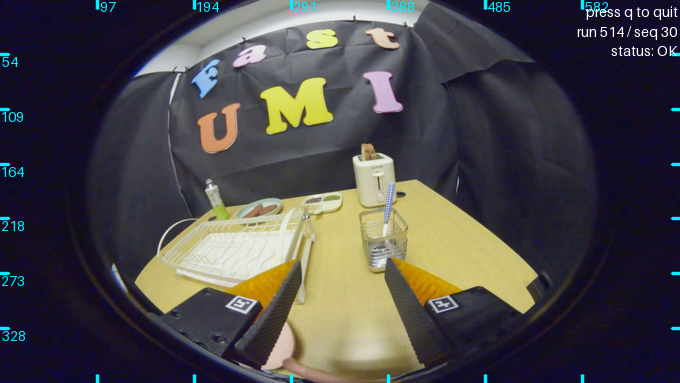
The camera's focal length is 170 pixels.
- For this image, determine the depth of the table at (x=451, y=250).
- 28.6 cm, roughly.
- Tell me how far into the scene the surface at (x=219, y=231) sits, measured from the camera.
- Looks like 46.2 cm.
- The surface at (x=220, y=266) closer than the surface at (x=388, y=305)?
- No.
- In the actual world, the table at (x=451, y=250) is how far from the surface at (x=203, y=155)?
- Approximately 120.4 cm.
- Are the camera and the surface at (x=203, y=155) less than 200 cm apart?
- Yes.
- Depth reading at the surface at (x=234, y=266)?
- Depth: 29.8 cm.
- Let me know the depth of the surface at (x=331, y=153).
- 80.9 cm, roughly.
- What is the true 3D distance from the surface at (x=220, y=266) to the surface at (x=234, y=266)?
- The distance is about 4.5 cm.
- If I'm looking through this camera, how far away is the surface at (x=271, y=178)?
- 82.6 cm or so.
